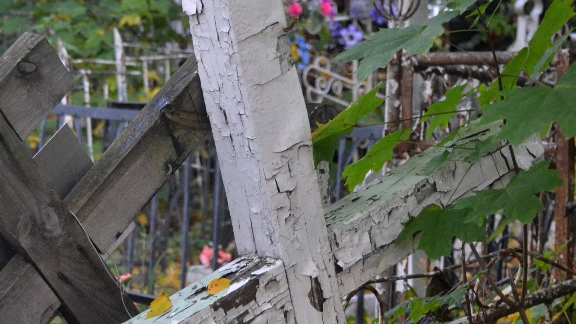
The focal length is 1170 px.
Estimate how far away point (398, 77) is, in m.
2.725
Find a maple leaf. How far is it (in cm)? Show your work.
Location: (512, 196)
Endpoints: (466, 215), (560, 178)
Apparent size = √((560 − 466)² + (215 − 178)²) = 101 px
True size ≈ 13.1 cm
Depth = focal length × true size ÷ apparent size = 1170 × 13.1 ÷ 101 = 151.8 cm
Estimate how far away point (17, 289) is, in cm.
144.8
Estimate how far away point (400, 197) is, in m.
1.563
